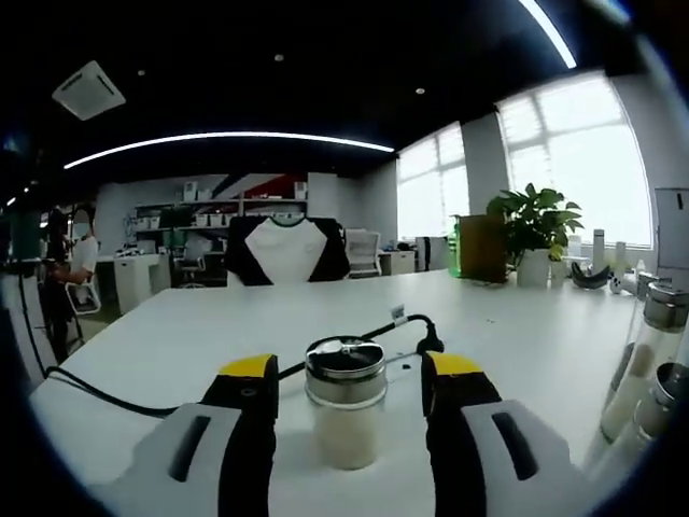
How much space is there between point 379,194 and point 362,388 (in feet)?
16.13

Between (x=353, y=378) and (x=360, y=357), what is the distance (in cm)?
1.5

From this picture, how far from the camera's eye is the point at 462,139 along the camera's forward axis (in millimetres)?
2602

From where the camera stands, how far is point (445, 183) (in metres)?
3.11

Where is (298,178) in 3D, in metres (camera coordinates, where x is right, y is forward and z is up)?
(-1.201, 4.861, 1.763)

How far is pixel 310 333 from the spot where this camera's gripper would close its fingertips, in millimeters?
247

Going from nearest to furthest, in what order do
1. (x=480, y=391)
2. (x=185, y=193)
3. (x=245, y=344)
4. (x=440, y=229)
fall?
1. (x=480, y=391)
2. (x=245, y=344)
3. (x=440, y=229)
4. (x=185, y=193)

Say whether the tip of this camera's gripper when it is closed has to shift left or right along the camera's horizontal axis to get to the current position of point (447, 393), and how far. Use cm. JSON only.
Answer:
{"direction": "right", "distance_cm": 3.7}

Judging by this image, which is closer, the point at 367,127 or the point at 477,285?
the point at 477,285

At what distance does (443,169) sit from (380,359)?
3.59 m

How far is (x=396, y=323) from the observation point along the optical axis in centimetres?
23.7

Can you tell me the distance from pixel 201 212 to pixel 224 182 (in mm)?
835

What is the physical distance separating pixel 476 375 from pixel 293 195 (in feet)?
16.64

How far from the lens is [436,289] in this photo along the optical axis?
671 mm

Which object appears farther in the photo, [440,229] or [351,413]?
[440,229]

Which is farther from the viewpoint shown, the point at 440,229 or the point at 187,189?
the point at 187,189

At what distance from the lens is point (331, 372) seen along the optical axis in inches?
3.79

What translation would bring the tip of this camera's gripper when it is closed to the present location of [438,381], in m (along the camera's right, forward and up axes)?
(0.036, -0.051, 0.001)

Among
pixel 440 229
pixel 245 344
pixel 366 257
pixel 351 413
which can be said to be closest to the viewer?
pixel 351 413

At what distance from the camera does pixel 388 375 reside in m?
0.23

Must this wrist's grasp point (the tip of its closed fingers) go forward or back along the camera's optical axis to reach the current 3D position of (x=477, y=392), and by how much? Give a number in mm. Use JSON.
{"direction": "back", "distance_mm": 62}

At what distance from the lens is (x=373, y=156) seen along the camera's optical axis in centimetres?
484.5

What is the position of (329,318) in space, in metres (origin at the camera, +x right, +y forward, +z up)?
(-0.042, 0.428, -0.121)

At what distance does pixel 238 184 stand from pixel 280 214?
1227 mm

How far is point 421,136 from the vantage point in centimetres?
335.3

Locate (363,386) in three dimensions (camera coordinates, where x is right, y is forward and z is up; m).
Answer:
(0.006, 0.097, -0.063)

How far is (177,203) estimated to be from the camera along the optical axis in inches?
149.07
